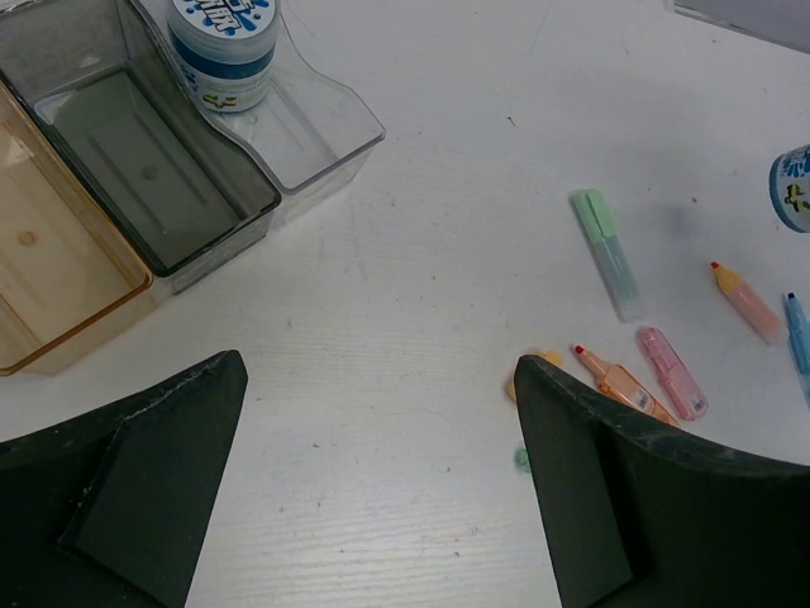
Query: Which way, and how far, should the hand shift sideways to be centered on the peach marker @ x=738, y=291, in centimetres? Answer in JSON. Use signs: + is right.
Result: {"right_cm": 32.2}
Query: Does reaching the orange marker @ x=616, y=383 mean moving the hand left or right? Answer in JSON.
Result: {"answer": "right"}
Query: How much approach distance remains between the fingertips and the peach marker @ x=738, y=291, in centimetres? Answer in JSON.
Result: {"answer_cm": 22.2}
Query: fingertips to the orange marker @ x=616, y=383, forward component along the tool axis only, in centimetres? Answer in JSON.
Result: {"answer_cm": 12.2}
